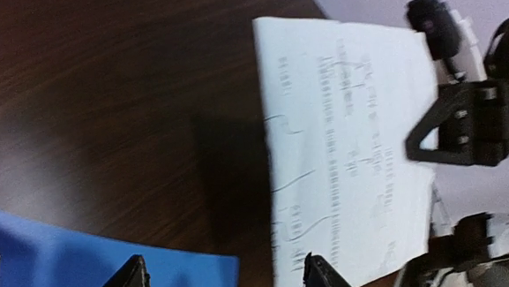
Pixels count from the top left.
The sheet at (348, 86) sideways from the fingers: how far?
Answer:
76 mm right
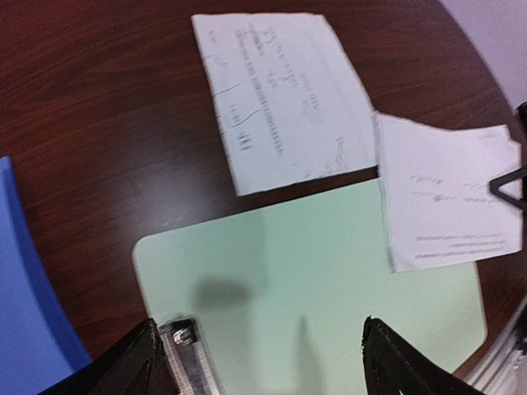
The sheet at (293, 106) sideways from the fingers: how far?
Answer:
26 mm right
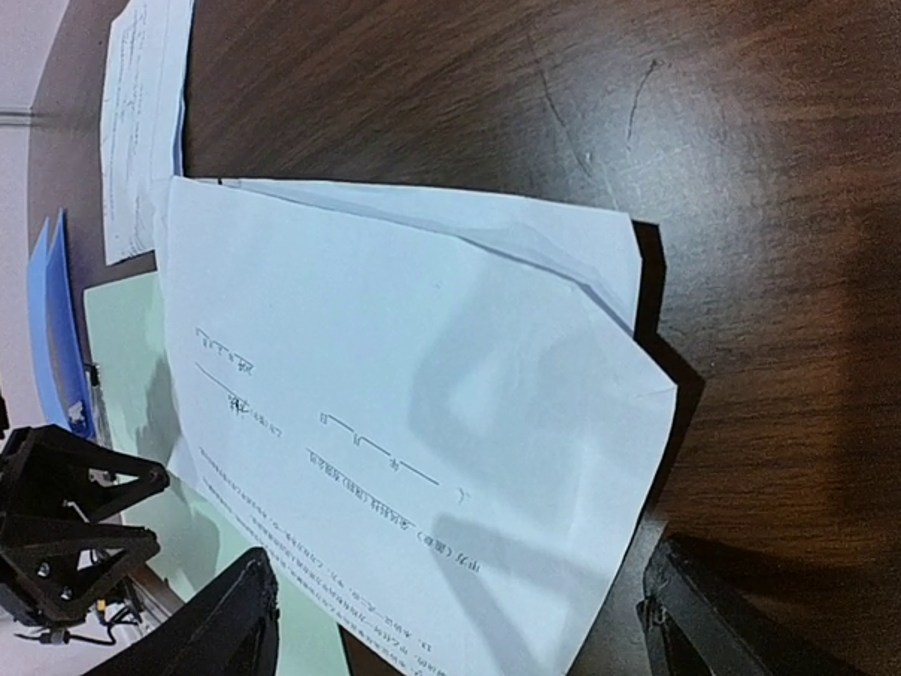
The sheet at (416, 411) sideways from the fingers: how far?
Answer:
10 mm left
